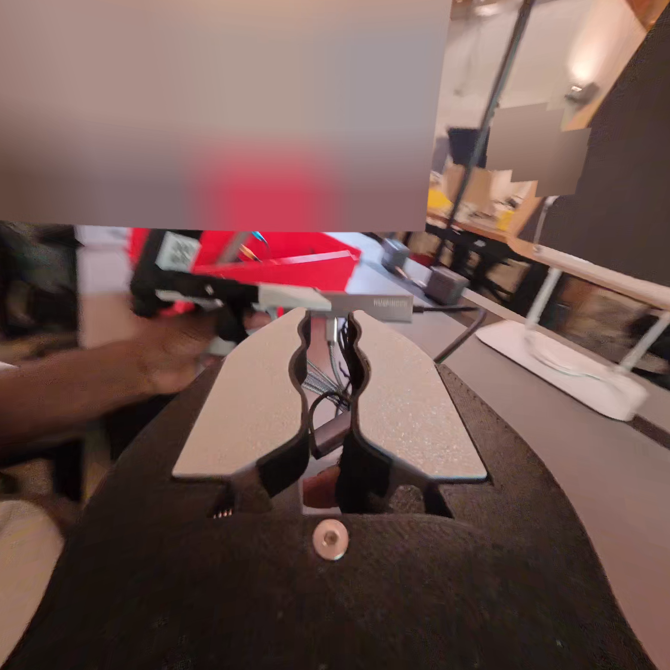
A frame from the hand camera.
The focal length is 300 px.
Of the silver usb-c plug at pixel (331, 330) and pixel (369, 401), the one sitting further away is the silver usb-c plug at pixel (331, 330).
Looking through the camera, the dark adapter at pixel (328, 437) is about 20 centimeters away.
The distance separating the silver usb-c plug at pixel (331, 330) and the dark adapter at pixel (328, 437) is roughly 8 centimeters.
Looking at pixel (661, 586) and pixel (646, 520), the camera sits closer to pixel (661, 586).
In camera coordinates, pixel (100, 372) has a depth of 23 centimeters.
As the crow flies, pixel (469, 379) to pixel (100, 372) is 42 centimeters.
